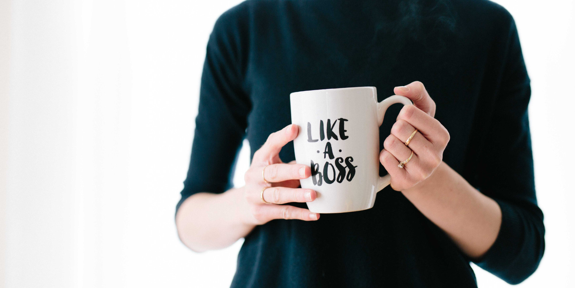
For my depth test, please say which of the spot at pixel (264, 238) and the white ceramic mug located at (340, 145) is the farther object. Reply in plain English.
Between the spot at pixel (264, 238) and the white ceramic mug located at (340, 145), the one lying at greater depth is the spot at pixel (264, 238).
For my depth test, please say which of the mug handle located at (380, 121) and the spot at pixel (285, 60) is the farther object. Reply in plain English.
Between the mug handle located at (380, 121) and the spot at pixel (285, 60), the one lying at greater depth is the spot at pixel (285, 60).
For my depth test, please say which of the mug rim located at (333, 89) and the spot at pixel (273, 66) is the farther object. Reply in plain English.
Between the mug rim located at (333, 89) and the spot at pixel (273, 66), the one lying at greater depth is the spot at pixel (273, 66).
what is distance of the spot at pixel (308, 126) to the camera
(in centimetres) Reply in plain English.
The range from the camera to the spot at pixel (308, 126) is 45.3 centimetres.
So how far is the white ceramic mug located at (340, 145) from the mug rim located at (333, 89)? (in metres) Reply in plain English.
A straight line from the white ceramic mug located at (340, 145) to the mug rim located at (333, 89) would be 0.055 metres long.
